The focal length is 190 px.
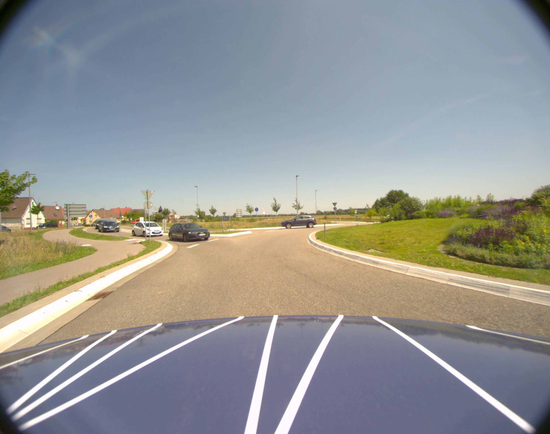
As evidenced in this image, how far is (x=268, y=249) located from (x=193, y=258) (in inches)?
139

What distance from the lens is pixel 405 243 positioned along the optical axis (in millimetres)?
8259

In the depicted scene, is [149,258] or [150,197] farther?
[150,197]

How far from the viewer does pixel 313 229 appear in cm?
2265

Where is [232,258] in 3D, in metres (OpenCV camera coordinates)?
(-1.87, 1.66, 8.16)

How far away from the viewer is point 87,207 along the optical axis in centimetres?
4581

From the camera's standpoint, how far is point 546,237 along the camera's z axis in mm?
5007

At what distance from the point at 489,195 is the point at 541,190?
385cm

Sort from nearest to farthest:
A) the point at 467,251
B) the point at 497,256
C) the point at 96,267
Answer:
the point at 497,256 < the point at 467,251 < the point at 96,267

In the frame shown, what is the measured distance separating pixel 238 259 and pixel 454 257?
23.0 ft

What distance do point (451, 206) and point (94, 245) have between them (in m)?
27.1

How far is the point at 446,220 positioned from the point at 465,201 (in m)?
5.28

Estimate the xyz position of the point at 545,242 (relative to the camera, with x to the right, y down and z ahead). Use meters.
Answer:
(6.41, 0.57, 4.59)

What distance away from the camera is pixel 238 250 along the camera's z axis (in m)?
9.98

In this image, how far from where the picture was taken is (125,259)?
832cm

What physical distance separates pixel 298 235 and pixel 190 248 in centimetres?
844

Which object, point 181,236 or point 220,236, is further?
point 220,236

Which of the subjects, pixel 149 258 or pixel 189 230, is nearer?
pixel 149 258

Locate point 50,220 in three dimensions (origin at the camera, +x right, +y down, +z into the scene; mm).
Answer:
(-63721, 499, 54621)

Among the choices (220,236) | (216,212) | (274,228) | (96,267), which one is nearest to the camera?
(96,267)

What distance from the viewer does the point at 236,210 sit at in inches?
2907

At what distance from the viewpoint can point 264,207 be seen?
29.1 metres

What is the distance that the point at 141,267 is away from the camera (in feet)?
22.9
